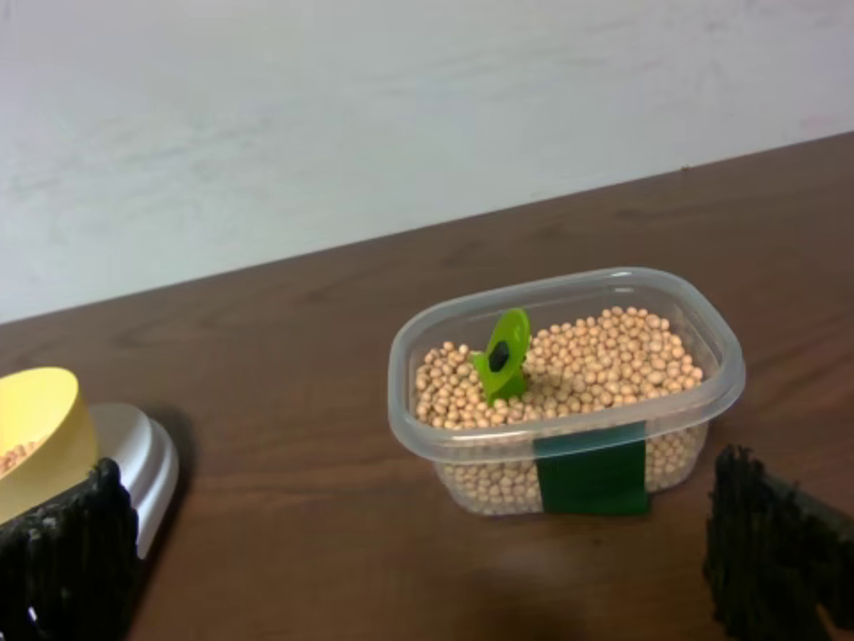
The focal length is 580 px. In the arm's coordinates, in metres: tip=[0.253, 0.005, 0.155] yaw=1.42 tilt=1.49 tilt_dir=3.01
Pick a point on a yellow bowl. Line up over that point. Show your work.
Yellow bowl: at (27, 408)
Going straight down, the gripper lands: below the picture
Error right in the picture ≈ -0.270 m
Error up in the picture ≈ 0.216 m
Picture right, in the arm's axes = (cos(yaw), sin(yaw)) = (cos(1.42), sin(1.42)) = (0.150, 0.989)
Picture up, in the arm's axes = (-sin(yaw), cos(yaw)) = (-0.989, 0.150)
Move = error right * picture right + error up * picture up = -0.270 * (0.150, 0.989) + 0.216 * (-0.989, 0.150) = (-0.254, -0.235) m
Target = tip + move = (0.253, 0.005) + (-0.254, -0.235) = (-0.001, -0.230) m
Length of the move = sqrt((-0.254)^2 + (-0.235)^2) = 0.346 m
Lined up before moving (within 0.02 m)? 0.346 >= 0.02, so no
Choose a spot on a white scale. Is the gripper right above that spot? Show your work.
White scale: at (134, 442)
Going straight down, the gripper lands: below the picture
Error right in the picture ≈ -0.206 m
Error up in the picture ≈ 0.202 m
Picture right, in the arm's axes = (cos(yaw), sin(yaw)) = (cos(1.42), sin(1.42)) = (0.150, 0.989)
Picture up, in the arm's axes = (-sin(yaw), cos(yaw)) = (-0.989, 0.150)
Move = error right * picture right + error up * picture up = -0.206 * (0.150, 0.989) + 0.202 * (-0.989, 0.150) = (-0.231, -0.173) m
Target = tip + move = (0.253, 0.005) + (-0.231, -0.173) = (0.022, -0.168) m
Length of the move = sqrt((-0.231)^2 + (-0.173)^2) = 0.289 m
Lined up (within 0.02 m)? 0.289 >= 0.02, so no
